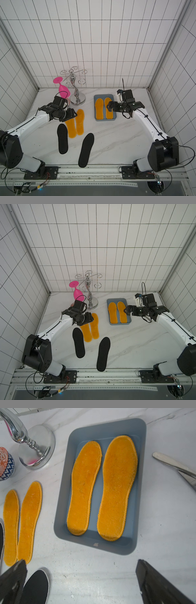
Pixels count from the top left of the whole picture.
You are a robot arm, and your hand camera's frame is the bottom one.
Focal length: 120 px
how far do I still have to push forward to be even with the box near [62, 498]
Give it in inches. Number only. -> 8.4
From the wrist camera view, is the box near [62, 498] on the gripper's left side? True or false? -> True.
